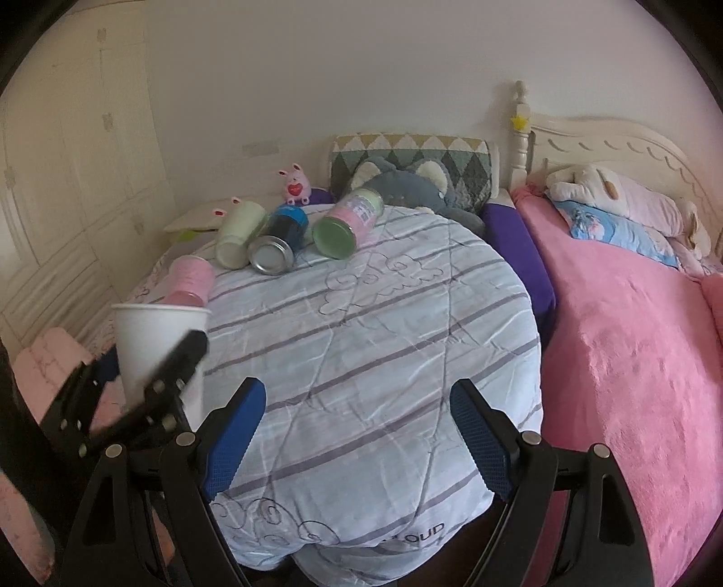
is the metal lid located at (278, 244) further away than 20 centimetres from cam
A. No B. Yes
B

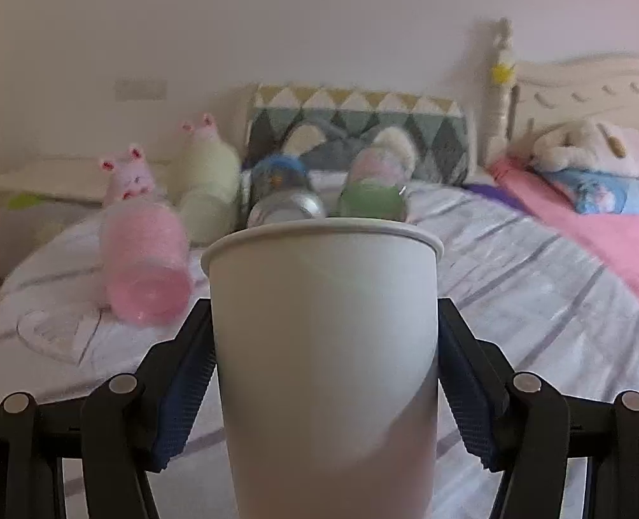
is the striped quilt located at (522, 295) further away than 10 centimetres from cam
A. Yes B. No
A

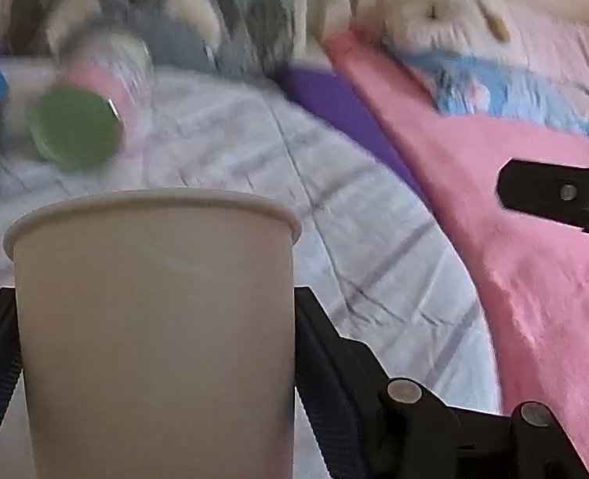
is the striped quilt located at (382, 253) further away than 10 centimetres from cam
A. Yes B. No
A

